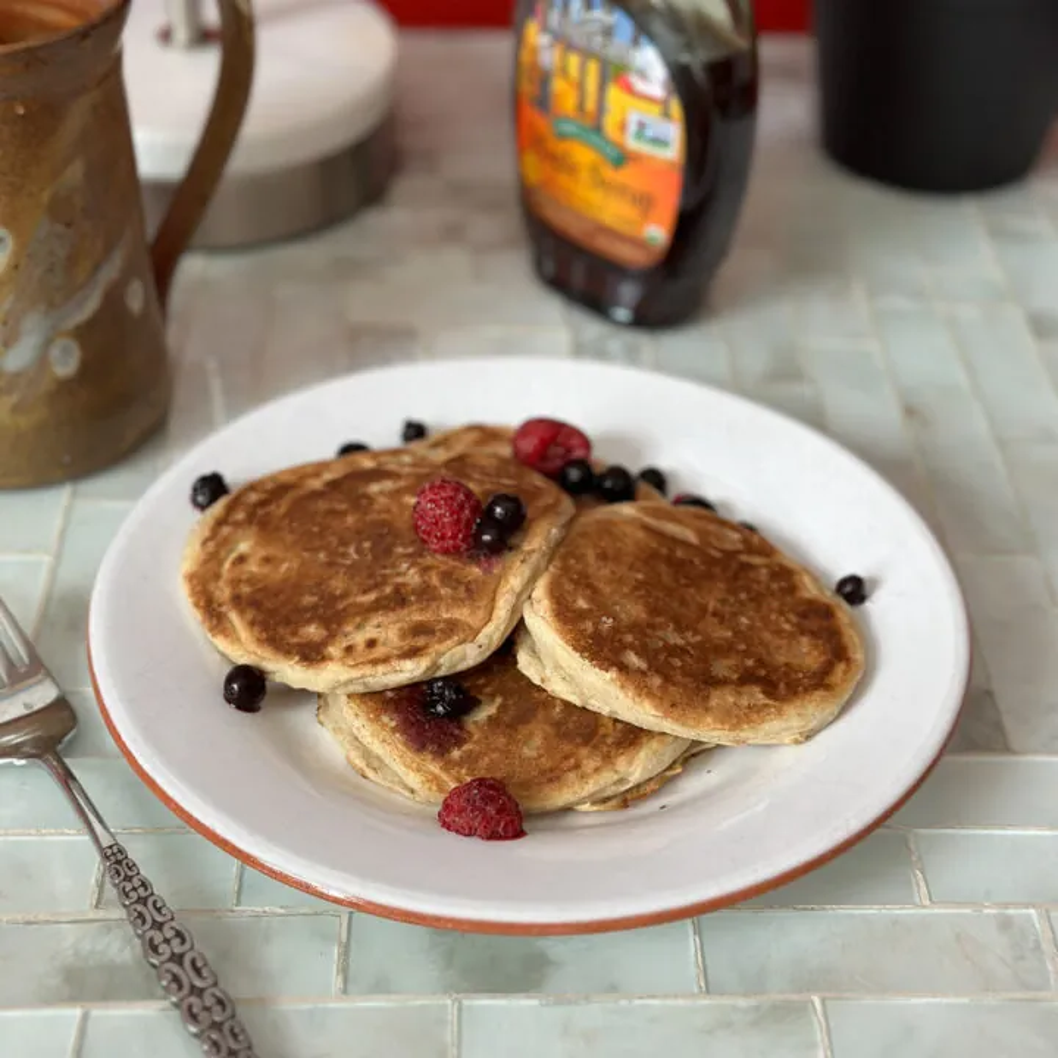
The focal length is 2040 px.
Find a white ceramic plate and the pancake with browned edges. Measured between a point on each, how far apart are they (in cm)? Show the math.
White ceramic plate: pixel (560, 854), depth ≈ 53.4 cm
Pancake with browned edges: pixel (365, 570), depth ≈ 58.7 cm
Offset in the image plane ≈ 9.2 cm
Depth offset = 58.7 − 53.4 = 5.3 cm
Total distance = √(offset in the image plane² + depth offset²) = √(9.2² + 5.3²) = 10.6 cm
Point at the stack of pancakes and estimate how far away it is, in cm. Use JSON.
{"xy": [517, 626], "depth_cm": 58.4}
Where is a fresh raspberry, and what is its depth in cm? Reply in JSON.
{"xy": [482, 811], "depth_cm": 53.2}
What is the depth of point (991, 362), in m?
0.793
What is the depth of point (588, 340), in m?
0.792
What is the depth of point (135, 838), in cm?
57.2
